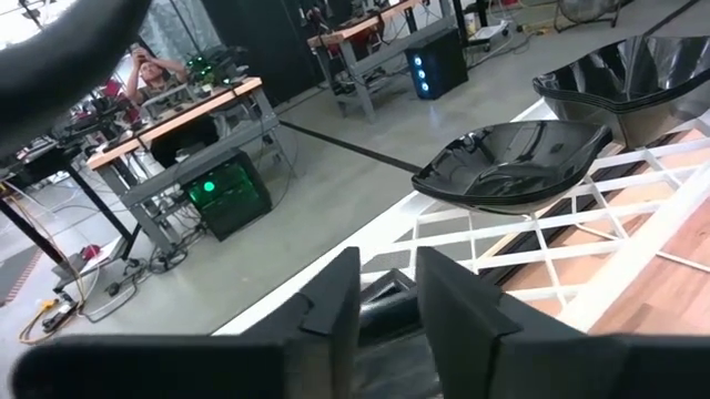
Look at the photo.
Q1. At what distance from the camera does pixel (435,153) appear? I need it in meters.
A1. Around 2.397 m.

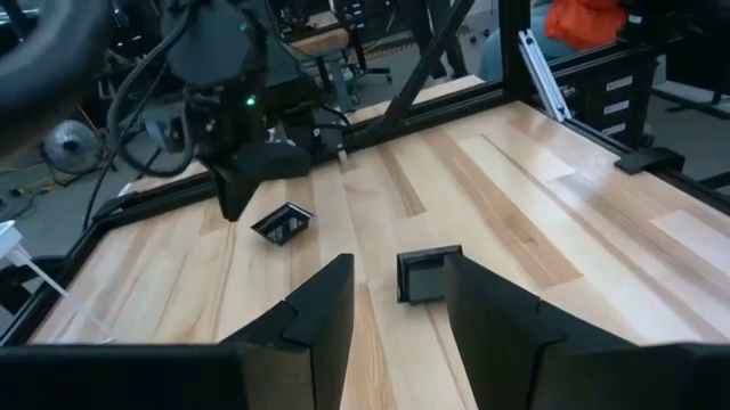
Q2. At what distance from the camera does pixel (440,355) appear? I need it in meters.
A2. Around 0.283 m.

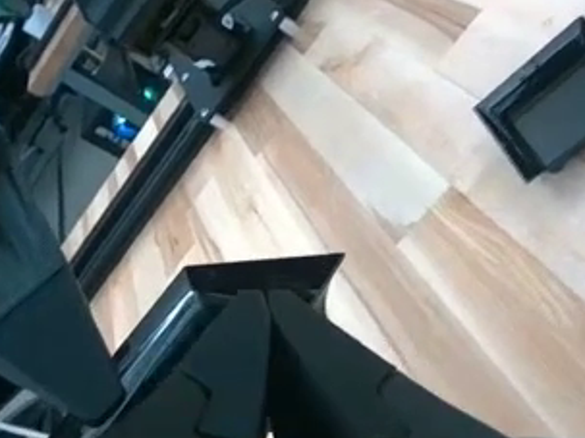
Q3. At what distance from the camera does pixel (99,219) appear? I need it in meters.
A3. Around 0.727 m.

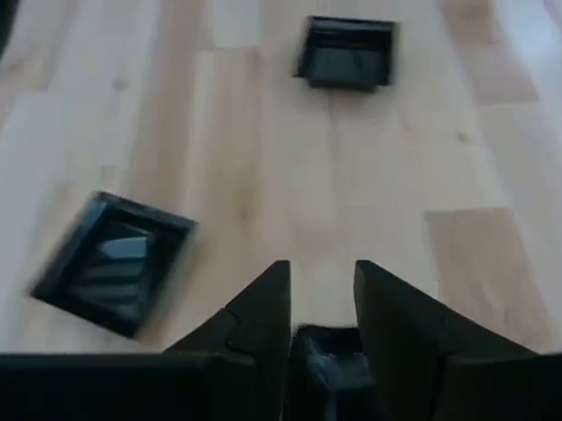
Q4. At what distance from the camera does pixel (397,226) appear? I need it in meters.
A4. Around 0.200 m.

